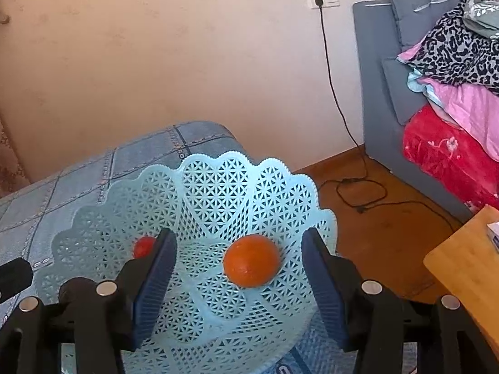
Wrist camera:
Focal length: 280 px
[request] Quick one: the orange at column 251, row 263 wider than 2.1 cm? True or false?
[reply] True
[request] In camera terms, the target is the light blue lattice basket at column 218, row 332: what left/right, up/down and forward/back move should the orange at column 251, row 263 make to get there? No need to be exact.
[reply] 2 cm left, then 5 cm down, then 1 cm back
